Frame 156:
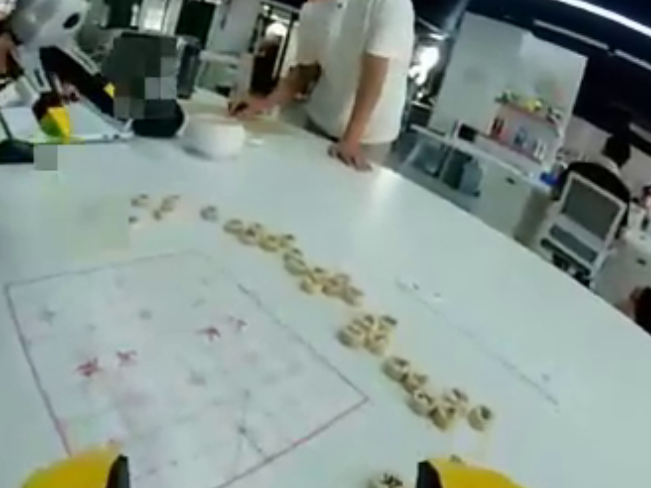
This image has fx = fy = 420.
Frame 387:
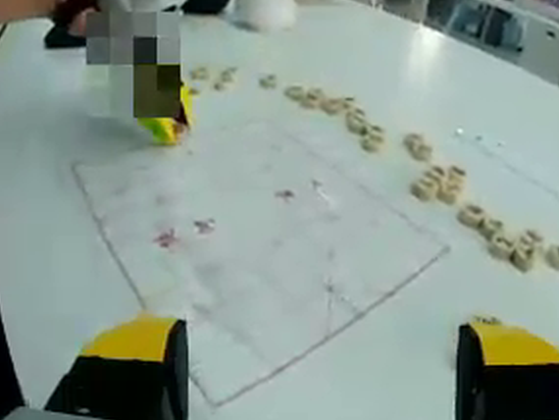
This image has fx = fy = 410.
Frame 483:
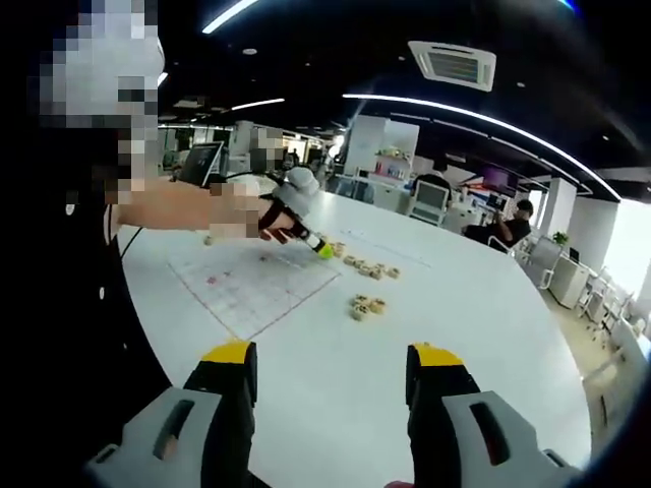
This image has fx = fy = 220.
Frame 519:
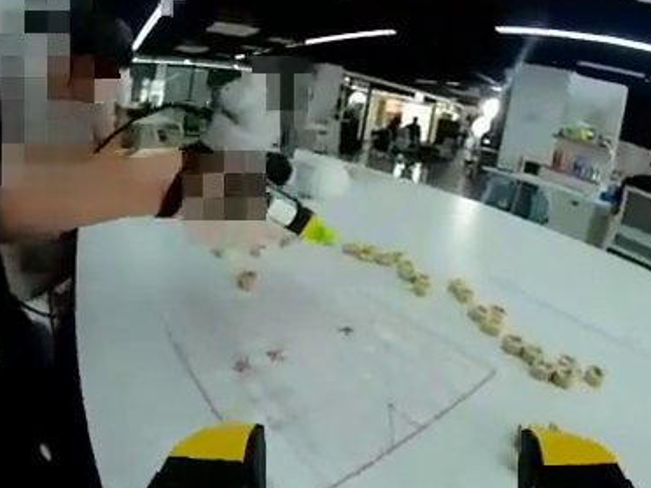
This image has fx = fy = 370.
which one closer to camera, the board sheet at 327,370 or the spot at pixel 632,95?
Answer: The board sheet at 327,370.
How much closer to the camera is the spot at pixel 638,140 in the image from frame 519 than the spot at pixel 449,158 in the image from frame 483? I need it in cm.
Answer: 105.2 cm.
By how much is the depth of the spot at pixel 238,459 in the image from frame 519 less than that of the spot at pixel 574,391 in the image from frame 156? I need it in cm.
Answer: 38.8 cm.
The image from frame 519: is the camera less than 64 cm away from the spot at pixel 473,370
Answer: Yes.
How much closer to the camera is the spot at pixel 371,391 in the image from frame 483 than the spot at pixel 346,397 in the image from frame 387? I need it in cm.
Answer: 4.7 cm.
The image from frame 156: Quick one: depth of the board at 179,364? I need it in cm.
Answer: 32.5 cm.
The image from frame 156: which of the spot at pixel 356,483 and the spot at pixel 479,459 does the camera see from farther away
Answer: The spot at pixel 479,459.
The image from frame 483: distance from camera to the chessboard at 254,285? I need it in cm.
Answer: 33.4 cm.
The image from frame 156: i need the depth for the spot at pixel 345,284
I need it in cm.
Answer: 53.1 cm.
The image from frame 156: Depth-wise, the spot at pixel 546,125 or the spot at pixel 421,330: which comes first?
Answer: The spot at pixel 421,330.
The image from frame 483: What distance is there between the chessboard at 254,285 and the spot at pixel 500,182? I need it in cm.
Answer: 327.9 cm.
